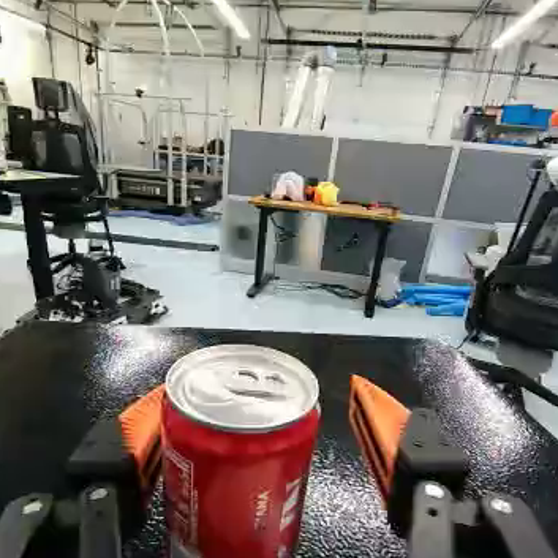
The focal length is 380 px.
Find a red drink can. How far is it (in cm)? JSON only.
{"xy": [241, 522], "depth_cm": 13.9}
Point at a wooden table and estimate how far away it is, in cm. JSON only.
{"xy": [326, 212], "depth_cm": 238.2}
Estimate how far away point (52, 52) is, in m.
6.866
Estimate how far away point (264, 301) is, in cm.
279.4
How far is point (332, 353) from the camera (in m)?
0.393
